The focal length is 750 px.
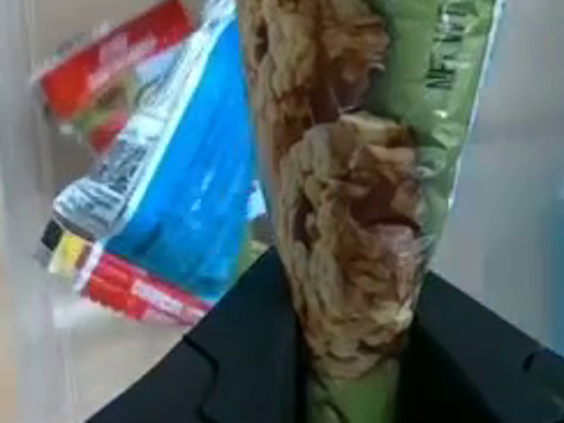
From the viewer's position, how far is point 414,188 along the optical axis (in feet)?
0.246

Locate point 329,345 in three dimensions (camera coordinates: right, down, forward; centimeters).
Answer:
(0.5, 1.4, 7.8)

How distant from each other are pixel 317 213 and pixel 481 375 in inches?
0.88

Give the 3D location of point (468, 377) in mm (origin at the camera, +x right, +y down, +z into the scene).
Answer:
(17, 15, 68)

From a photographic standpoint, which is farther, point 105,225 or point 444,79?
point 105,225

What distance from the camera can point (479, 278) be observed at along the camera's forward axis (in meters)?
0.233

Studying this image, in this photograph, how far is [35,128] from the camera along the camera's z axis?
0.635ft

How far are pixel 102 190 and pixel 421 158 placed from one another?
0.327 feet

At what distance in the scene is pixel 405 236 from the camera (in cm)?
7.6

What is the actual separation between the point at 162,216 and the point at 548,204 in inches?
5.28

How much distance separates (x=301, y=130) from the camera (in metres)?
0.079

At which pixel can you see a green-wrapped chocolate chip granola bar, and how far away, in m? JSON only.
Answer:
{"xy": [373, 132], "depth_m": 0.076}

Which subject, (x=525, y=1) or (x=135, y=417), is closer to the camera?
(x=135, y=417)

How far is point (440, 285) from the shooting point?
89 mm

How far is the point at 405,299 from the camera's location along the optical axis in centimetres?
7.7

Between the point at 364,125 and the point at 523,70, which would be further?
the point at 523,70

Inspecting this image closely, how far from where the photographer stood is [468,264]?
9.11 inches

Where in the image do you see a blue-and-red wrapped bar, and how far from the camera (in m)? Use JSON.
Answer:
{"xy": [151, 188], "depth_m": 0.159}
